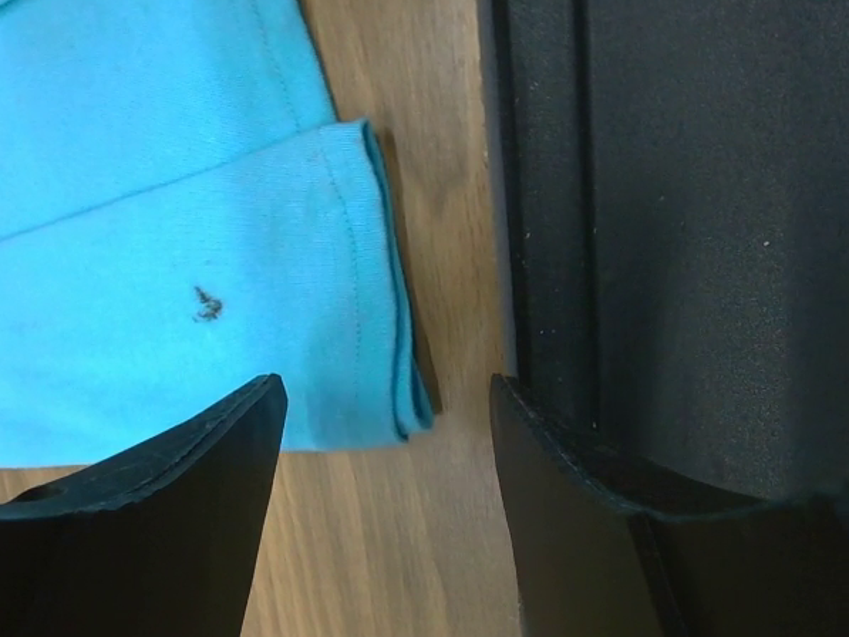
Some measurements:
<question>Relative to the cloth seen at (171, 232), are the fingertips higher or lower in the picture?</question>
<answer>lower</answer>
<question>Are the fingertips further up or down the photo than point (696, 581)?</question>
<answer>up</answer>
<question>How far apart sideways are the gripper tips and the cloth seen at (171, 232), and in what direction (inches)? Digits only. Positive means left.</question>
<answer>+2.8</answer>
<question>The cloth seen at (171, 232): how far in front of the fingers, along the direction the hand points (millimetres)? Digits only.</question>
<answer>55</answer>
